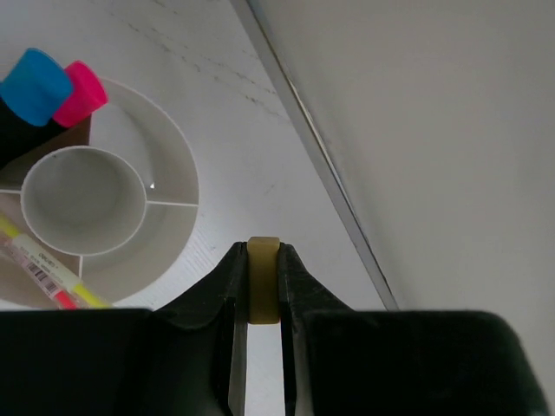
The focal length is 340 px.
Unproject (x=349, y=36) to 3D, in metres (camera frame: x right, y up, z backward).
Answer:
(0.063, 0.159, -0.305)

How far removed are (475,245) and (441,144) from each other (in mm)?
122

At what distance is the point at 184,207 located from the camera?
249 mm

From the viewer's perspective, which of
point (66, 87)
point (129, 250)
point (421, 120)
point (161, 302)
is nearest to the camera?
point (66, 87)

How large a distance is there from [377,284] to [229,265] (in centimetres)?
46.1

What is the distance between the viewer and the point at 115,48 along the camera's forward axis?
28.4 cm

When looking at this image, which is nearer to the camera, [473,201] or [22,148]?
[22,148]

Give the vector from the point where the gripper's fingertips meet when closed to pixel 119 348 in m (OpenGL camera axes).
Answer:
(-0.010, 0.003, 0.116)

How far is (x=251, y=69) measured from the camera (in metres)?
0.35

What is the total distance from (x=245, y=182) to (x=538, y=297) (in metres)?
0.32

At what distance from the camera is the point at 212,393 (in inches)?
2.70

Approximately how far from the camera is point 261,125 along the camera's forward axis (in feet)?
1.22

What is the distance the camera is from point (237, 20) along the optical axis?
13.31 inches

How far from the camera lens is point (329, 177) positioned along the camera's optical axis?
1.463 ft

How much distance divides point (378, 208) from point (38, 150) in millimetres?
362

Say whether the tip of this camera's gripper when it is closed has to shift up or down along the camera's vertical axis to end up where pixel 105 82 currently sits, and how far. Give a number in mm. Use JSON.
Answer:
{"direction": "up", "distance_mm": 96}

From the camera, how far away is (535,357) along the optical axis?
0.40 meters

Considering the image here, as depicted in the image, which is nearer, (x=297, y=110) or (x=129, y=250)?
(x=129, y=250)

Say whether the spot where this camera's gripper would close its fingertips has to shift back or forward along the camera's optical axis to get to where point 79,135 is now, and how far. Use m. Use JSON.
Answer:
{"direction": "forward", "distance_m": 0.047}

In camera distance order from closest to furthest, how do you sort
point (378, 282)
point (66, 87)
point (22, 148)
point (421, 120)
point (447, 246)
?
point (66, 87) → point (22, 148) → point (421, 120) → point (447, 246) → point (378, 282)

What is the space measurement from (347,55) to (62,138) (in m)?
0.25

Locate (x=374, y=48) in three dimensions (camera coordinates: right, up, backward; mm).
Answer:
(82, 144, -294)

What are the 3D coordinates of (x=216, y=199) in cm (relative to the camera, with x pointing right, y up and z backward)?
(-6.7, 1.4, -35.6)

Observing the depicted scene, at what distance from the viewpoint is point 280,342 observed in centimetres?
43.4

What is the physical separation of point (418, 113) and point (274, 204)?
7.04 inches

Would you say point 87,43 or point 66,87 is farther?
point 87,43

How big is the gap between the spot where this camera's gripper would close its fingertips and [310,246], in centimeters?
29.2
